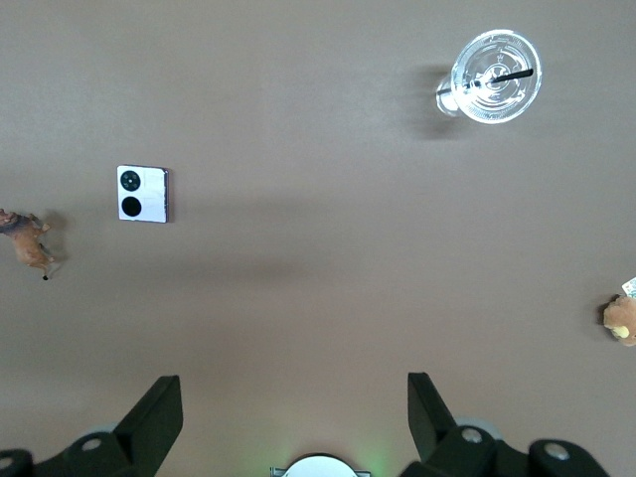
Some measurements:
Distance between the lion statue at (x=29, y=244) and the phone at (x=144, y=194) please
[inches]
My estimate is 8 in.
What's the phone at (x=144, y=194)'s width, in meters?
0.08 m or so.
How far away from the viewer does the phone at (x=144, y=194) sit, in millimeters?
Roughly 596 mm from the viewpoint.
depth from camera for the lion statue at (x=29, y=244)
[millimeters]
It's about 601 mm away.
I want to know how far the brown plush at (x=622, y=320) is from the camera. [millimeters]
Its depth is about 592 mm.
